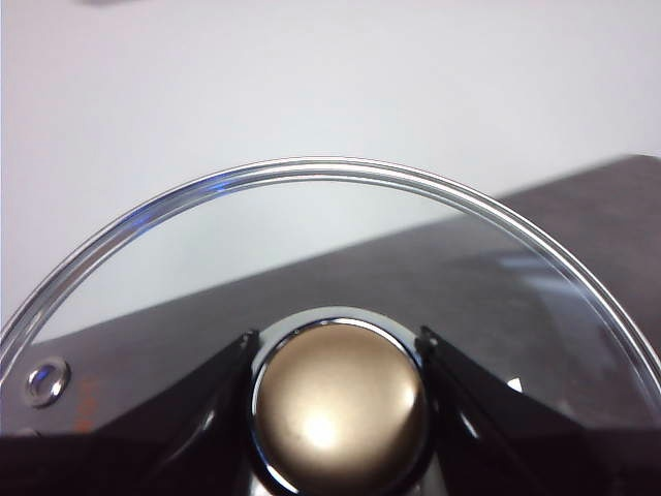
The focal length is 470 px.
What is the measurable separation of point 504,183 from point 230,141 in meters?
0.56

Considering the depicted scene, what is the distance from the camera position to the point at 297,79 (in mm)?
730

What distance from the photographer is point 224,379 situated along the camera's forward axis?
101mm

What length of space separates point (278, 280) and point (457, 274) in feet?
1.02

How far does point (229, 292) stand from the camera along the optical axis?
2.763 feet

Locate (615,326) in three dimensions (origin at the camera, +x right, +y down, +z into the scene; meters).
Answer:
(0.102, 0.029, 0.174)

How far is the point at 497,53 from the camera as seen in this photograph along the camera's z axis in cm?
81.0

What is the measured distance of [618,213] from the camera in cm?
88.8

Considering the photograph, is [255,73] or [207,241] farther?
[207,241]

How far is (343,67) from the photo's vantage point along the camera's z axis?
0.74 m

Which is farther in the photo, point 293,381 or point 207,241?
point 207,241

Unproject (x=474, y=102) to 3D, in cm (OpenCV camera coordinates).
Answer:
(24.5, -26.3, 84.8)

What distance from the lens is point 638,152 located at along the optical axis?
1.04 m

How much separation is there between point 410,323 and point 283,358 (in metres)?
0.60

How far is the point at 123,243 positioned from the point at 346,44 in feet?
2.04

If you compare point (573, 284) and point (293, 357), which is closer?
point (293, 357)

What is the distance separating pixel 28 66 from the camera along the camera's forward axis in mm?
611

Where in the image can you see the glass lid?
(310,238)
